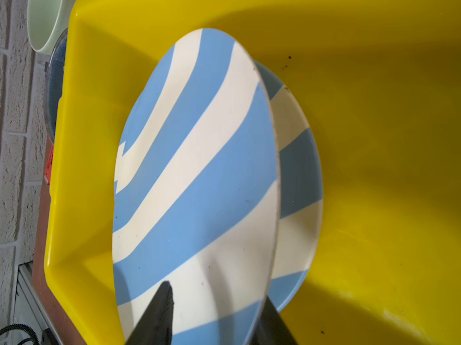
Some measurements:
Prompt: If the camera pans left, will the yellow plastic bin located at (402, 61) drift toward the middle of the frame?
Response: No

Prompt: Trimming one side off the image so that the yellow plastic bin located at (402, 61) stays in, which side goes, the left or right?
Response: Left

